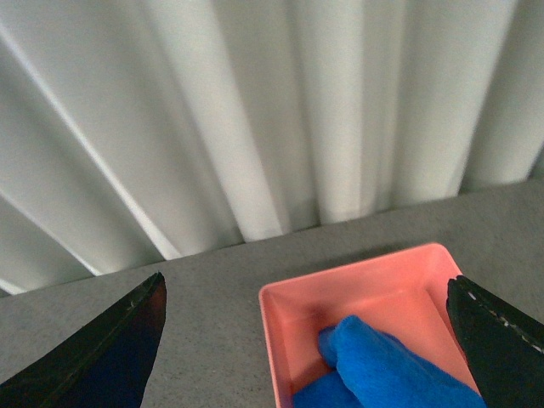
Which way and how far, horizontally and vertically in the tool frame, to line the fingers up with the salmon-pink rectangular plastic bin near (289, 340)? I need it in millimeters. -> Move the gripper 16 millimeters right and 339 millimeters down.
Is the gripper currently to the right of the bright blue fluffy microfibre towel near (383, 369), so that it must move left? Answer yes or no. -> No
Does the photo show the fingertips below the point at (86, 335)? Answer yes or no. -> No.
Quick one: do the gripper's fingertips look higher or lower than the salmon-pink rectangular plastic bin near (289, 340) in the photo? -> In the photo, the gripper's fingertips appear higher than the salmon-pink rectangular plastic bin near (289, 340).
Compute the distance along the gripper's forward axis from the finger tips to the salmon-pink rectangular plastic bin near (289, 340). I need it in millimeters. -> Estimated 251 millimeters.
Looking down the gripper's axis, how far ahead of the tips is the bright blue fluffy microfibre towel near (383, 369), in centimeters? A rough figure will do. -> 12 centimeters from the fingertips.
